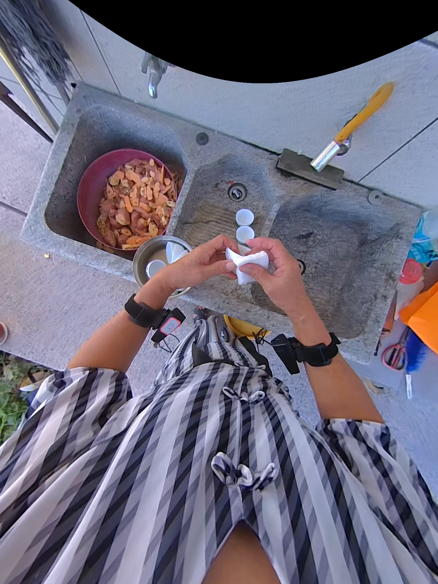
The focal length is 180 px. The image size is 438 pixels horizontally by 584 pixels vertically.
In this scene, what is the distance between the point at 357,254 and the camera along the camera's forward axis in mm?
740

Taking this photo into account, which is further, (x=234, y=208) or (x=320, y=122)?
(x=234, y=208)

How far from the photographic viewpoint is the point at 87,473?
5.97 inches

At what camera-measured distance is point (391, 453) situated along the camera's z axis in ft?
0.801

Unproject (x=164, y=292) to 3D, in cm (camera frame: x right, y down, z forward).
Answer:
(-9.5, 0.0, 32.1)

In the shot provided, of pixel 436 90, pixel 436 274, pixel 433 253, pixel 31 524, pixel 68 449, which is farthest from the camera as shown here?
pixel 436 274

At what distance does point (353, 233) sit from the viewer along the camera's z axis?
0.768m

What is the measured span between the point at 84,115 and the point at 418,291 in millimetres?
1342

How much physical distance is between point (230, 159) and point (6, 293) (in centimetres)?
181.2

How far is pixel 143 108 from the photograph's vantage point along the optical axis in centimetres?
58.7

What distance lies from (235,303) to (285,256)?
0.319m

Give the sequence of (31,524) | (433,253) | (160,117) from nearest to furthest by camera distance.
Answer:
1. (31,524)
2. (160,117)
3. (433,253)

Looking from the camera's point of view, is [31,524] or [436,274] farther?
[436,274]

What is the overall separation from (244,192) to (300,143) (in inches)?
8.43

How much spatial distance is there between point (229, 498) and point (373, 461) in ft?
0.680

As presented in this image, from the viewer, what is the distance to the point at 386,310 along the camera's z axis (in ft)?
1.918

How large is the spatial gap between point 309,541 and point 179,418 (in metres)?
0.127

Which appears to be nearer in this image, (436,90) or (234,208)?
(436,90)

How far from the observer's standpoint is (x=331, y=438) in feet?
0.908

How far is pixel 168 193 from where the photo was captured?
26.45 inches

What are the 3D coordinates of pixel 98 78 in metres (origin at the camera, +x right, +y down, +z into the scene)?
(-0.363, -0.642, 0.554)

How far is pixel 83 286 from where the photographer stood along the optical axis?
1348 mm

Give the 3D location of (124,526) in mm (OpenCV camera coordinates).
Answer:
(-62, 153, 121)
